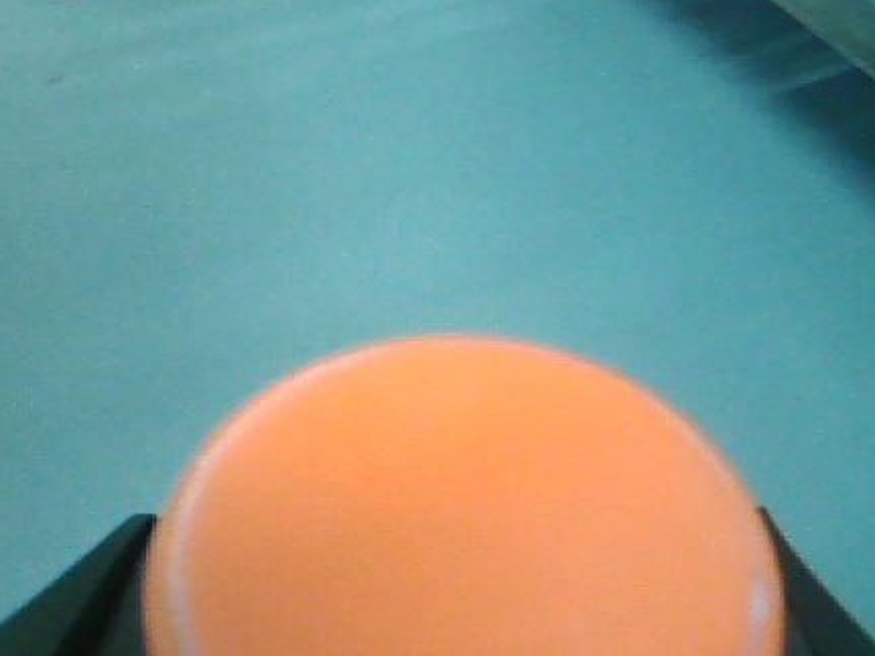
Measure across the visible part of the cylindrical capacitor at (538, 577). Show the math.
Real span ≈ 5.3 cm
Opposite edges: (145, 577), (780, 577)
Span in pixels = 780 − 145 = 635 px
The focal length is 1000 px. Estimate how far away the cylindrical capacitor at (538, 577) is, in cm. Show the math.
Distance = focal length × real span ÷ span in pixels = 1000 × 5.3 ÷ 635 = 8.3 cm
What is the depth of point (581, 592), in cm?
8.4
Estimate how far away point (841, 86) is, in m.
1.92
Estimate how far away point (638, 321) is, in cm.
155.2
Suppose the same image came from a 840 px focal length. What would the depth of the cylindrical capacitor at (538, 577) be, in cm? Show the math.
Distance = focal length × real span ÷ span in pixels = 840 × 5.3 ÷ 635 = 7.0 cm
